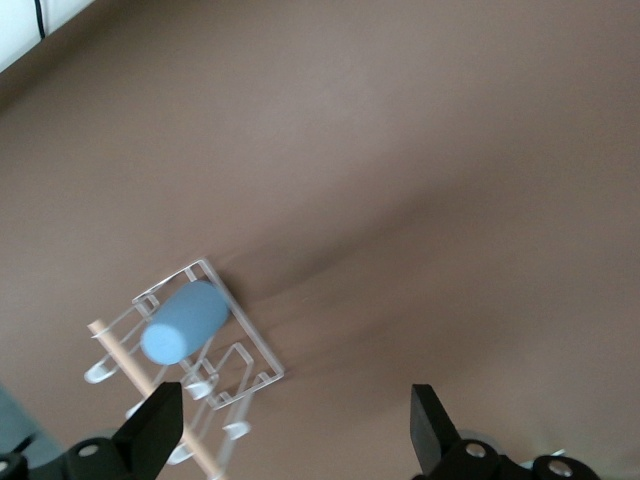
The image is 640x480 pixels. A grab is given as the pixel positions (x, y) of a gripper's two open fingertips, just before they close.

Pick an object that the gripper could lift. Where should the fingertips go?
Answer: [[156, 300], [186, 361]]

